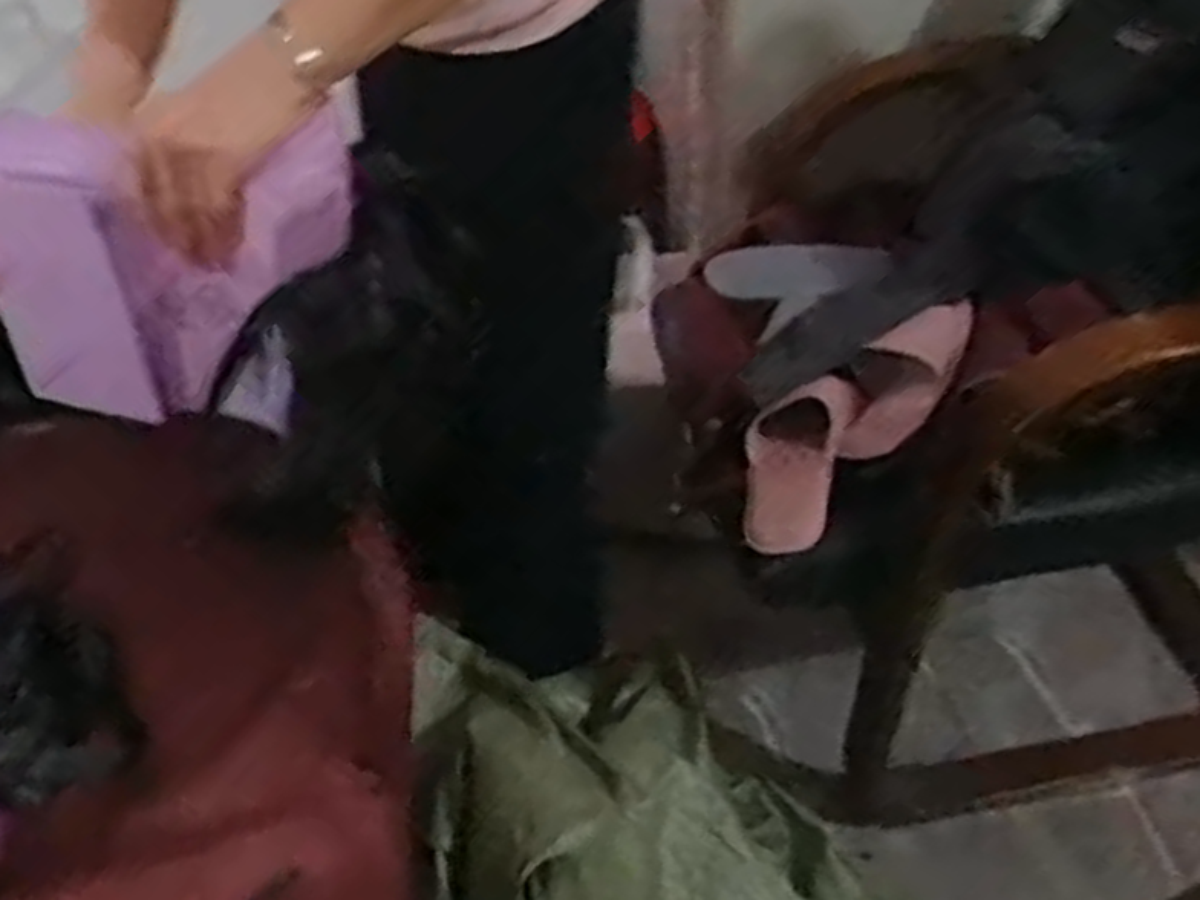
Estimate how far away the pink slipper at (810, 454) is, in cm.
129.4
